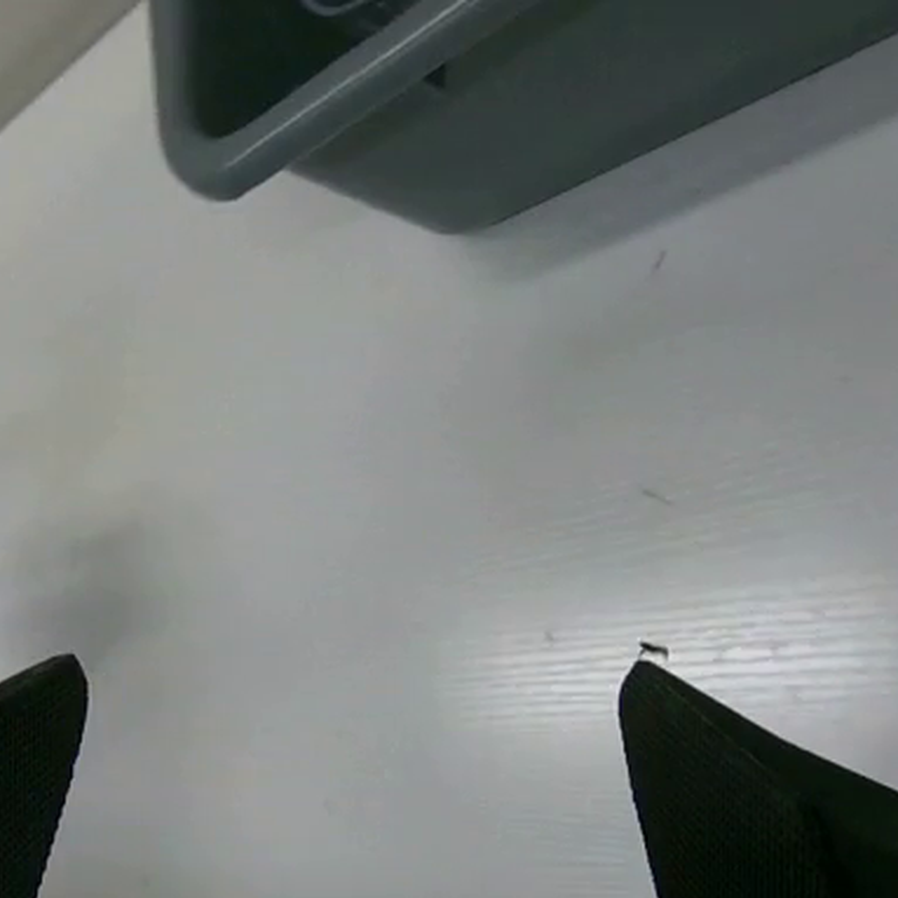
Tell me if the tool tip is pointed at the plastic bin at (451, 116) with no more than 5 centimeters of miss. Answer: Yes
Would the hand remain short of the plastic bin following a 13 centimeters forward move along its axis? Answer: Yes
